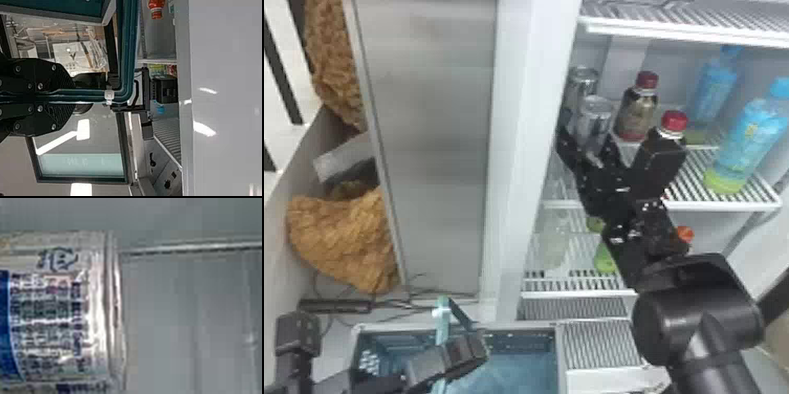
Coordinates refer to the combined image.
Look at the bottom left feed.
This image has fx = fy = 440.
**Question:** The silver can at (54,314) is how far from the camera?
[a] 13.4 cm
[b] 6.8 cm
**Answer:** [a] 13.4 cm

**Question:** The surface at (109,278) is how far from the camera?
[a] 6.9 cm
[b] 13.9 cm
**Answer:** [b] 13.9 cm

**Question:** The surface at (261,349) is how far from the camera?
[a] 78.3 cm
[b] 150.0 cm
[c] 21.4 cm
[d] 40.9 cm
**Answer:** [d] 40.9 cm

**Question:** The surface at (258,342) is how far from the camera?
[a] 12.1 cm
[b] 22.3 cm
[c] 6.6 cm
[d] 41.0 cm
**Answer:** [d] 41.0 cm

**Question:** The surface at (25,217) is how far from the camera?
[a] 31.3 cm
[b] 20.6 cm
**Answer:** [a] 31.3 cm

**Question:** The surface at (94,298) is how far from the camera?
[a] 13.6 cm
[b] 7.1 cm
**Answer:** [a] 13.6 cm

